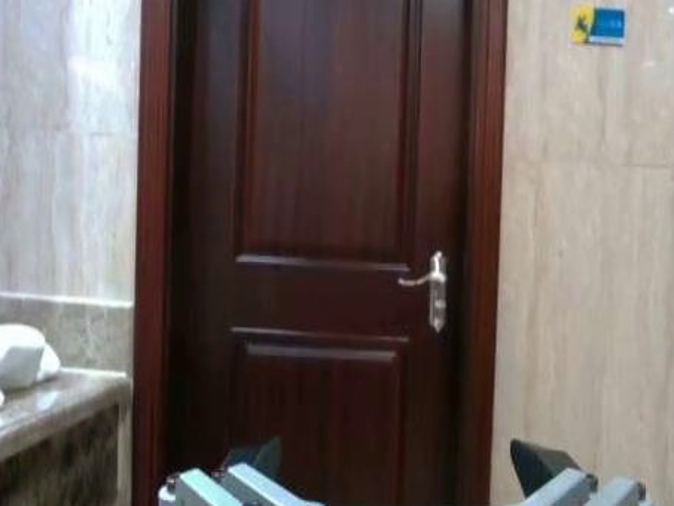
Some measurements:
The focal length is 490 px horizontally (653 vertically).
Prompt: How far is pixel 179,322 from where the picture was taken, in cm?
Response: 119.8 centimetres or so.

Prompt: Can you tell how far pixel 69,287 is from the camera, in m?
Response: Roughly 1.159 metres.

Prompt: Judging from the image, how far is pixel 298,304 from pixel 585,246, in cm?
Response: I'd say 70.1 centimetres.

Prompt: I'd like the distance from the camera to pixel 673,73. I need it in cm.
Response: Roughly 111.2 centimetres.

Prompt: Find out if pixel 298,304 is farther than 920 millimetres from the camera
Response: Yep

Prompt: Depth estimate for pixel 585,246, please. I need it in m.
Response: Roughly 1.102 metres from the viewpoint.

